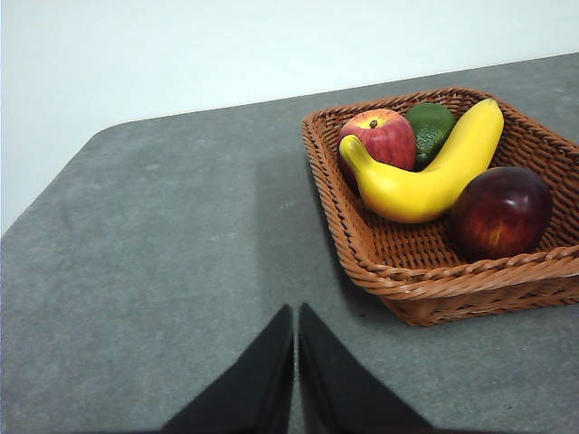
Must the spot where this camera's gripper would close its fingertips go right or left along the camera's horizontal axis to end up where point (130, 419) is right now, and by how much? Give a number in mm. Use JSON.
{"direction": "left", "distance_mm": 94}

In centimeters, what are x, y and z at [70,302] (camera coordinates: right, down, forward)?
(-17.7, 6.7, 32.4)

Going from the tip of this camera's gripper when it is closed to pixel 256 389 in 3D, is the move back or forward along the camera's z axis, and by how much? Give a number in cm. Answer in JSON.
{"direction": "back", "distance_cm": 4.5}

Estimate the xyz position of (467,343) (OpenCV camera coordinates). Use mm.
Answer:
(102, 75, 247)

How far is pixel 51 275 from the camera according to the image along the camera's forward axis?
35.8 centimetres

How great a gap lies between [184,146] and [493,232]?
1.444ft

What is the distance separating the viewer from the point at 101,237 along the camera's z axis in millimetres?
401

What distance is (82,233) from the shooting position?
0.410 meters

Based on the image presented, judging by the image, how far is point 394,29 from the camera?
664 mm

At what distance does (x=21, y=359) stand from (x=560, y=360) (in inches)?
13.33

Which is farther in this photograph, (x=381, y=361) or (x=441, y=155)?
(x=441, y=155)

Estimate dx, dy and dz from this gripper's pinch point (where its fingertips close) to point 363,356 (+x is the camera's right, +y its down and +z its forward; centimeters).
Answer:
(3.9, 5.4, 12.4)

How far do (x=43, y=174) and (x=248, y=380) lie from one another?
2.551ft

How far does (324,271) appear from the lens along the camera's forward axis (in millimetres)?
317

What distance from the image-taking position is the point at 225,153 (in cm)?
54.1

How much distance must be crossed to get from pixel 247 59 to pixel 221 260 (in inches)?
16.88

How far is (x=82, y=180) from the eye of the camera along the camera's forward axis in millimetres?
523

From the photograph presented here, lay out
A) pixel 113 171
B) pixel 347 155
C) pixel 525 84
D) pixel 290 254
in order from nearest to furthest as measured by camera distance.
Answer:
pixel 347 155, pixel 290 254, pixel 113 171, pixel 525 84

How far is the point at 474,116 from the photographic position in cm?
36.6

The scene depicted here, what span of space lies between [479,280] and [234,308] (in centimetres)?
16.6

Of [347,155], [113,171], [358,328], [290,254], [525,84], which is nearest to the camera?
[358,328]

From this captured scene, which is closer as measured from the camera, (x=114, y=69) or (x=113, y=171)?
(x=113, y=171)

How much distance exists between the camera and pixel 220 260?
34.5cm

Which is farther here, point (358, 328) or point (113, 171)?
point (113, 171)

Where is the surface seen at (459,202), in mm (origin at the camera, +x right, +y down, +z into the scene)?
(113, -10, 286)

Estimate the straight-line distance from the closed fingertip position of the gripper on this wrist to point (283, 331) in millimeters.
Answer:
21

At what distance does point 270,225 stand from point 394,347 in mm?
171
